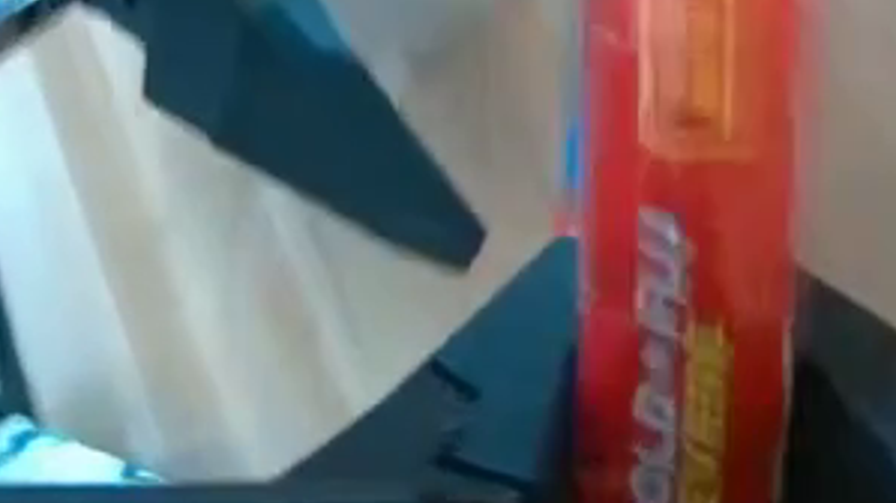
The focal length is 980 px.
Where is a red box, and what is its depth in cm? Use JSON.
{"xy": [699, 160], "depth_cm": 7.3}
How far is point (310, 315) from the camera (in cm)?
20.8
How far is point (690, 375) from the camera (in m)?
0.074
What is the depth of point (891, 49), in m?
0.133
